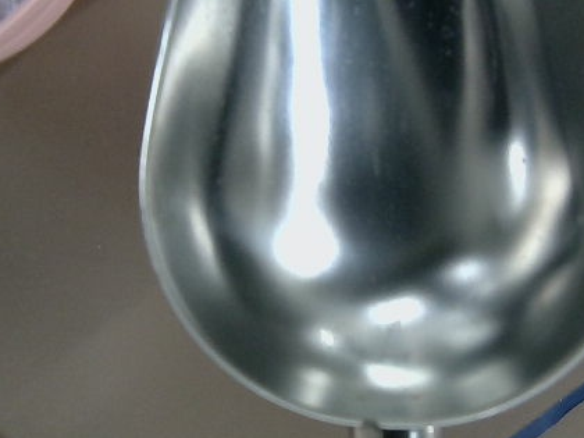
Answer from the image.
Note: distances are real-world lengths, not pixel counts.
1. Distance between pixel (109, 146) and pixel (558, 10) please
Estimated: 27.8cm.
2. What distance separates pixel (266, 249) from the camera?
Close to 13.1cm.
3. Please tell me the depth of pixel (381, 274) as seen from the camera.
The depth is 12.7cm.
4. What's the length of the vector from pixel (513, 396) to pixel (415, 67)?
roughly 6.8cm
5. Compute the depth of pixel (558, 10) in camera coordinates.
Pixel (558, 10) sits about 13.6cm away.
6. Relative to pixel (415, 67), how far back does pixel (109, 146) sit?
Around 23.5cm, I think.
